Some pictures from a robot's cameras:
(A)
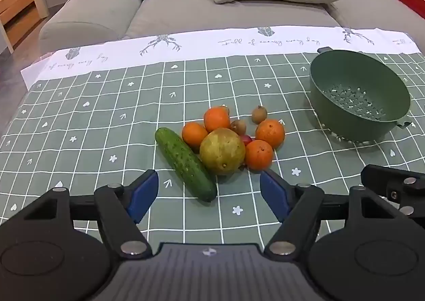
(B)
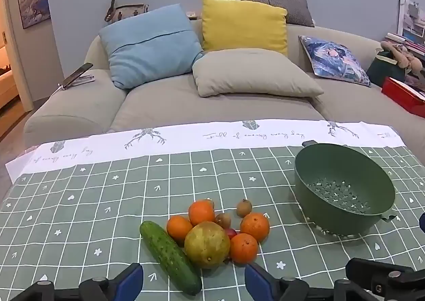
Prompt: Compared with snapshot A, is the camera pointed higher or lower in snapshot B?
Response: higher

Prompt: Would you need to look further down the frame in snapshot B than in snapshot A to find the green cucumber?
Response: yes

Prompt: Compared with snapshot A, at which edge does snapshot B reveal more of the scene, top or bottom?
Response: top

